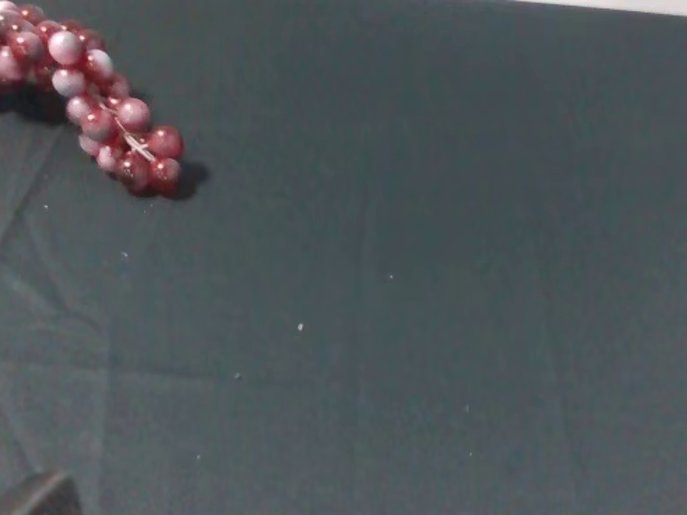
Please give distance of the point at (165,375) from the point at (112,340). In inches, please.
1.4 in
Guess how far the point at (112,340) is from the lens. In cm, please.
43.7 cm
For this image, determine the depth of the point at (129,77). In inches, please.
22.8 in
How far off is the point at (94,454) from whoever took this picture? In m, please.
0.395 m
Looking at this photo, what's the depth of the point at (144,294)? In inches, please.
18.0 in
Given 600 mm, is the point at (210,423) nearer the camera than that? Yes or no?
yes
